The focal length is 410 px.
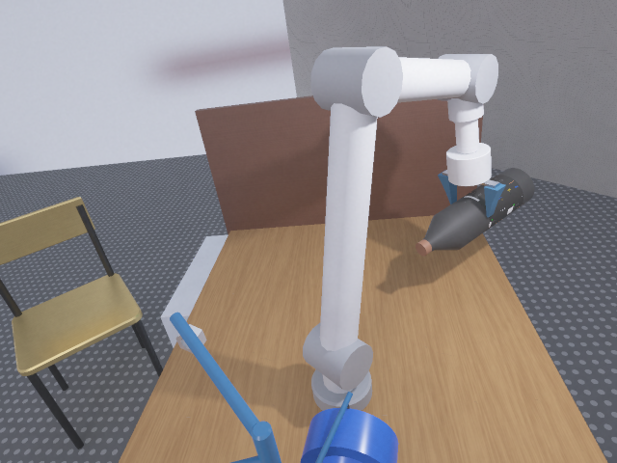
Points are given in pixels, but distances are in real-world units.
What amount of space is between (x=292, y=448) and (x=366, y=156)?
47.5cm

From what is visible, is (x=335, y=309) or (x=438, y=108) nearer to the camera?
(x=335, y=309)

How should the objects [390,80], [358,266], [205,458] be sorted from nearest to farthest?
[390,80], [358,266], [205,458]

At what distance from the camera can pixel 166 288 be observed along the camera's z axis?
2534 millimetres

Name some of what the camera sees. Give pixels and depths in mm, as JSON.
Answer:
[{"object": "bottle", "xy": [473, 213], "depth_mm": 838}]

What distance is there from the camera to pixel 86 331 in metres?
1.559

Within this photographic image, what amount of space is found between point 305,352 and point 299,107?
679 millimetres

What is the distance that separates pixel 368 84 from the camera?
0.486 m

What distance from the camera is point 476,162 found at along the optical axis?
2.568 ft

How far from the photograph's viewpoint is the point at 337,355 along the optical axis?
2.119 feet

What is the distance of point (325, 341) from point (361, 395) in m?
0.119

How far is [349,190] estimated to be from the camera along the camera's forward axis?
555mm

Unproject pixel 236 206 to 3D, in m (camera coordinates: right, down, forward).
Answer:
(-0.224, -0.077, 1.278)

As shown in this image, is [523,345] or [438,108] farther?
[438,108]

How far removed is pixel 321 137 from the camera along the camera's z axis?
1142 mm

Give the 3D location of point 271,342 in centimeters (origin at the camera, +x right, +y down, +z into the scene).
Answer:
(-7.9, 23.6, 86.8)

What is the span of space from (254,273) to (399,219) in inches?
18.55

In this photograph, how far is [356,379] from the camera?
67.1cm
